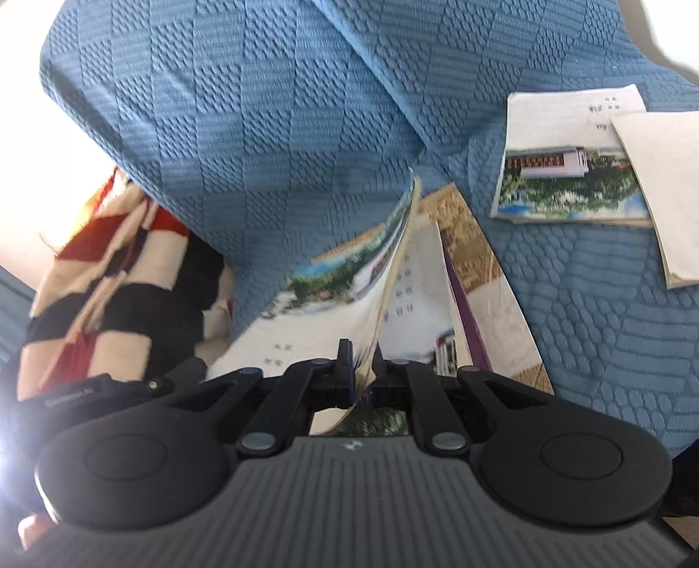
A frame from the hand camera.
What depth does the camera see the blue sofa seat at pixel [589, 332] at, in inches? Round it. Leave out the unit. 7
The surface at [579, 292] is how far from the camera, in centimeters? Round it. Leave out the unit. 19
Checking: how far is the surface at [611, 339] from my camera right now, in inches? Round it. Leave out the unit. 6
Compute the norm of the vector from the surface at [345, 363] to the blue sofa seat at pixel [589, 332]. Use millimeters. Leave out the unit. 180
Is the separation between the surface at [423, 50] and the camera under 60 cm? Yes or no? Yes.
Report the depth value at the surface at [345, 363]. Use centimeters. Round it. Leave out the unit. 11
